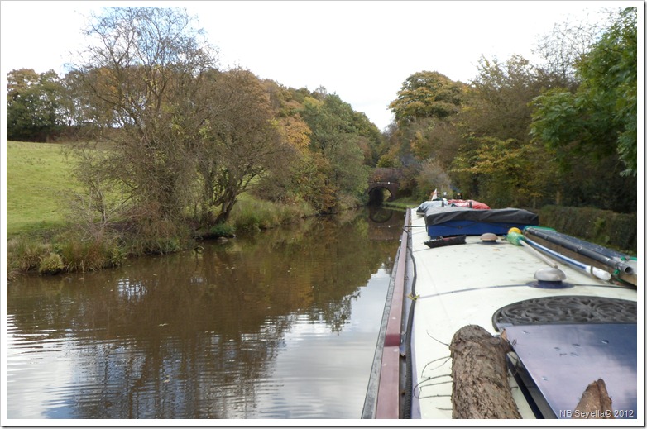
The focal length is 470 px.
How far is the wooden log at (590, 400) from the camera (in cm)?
183.4
